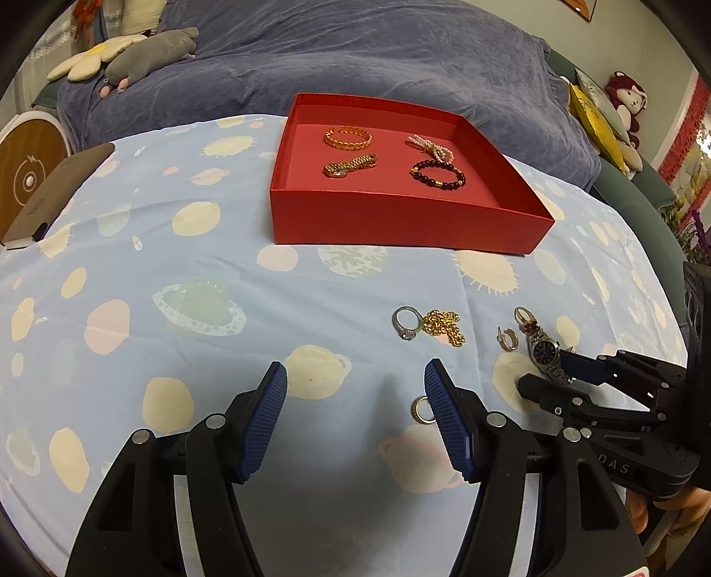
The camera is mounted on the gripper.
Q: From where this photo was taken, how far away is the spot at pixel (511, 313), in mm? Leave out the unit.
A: 196
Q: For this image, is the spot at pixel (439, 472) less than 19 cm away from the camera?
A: yep
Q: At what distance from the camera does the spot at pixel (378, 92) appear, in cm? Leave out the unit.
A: 62
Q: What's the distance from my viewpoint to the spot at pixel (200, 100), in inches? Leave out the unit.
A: 22
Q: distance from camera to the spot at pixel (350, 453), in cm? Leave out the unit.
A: 13
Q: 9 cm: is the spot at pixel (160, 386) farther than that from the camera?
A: yep
